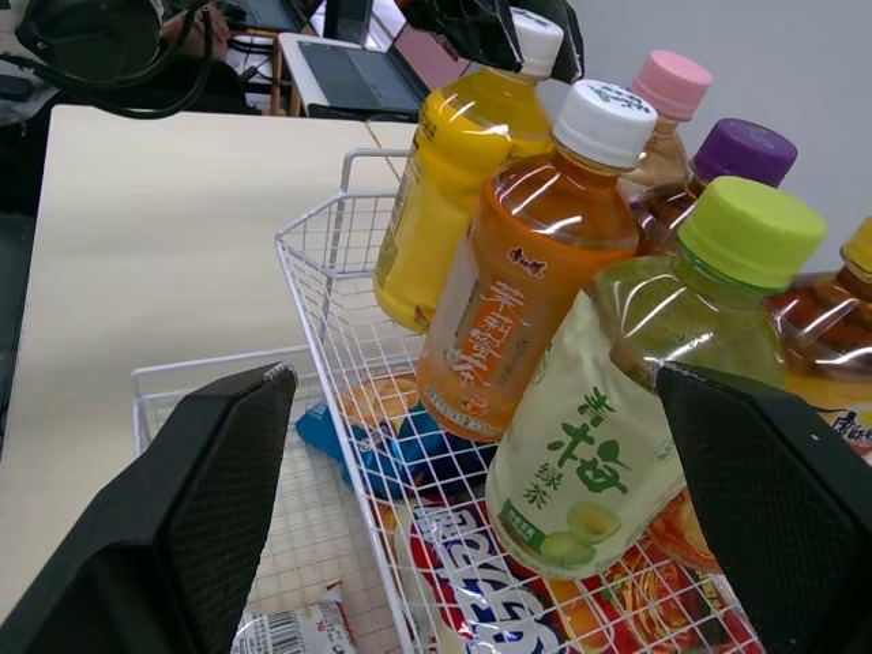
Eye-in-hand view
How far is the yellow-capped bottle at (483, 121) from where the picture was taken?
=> roughly 23.4 cm
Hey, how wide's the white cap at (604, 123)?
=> roughly 3.1 cm
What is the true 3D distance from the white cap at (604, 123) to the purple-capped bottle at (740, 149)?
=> roughly 6.0 cm
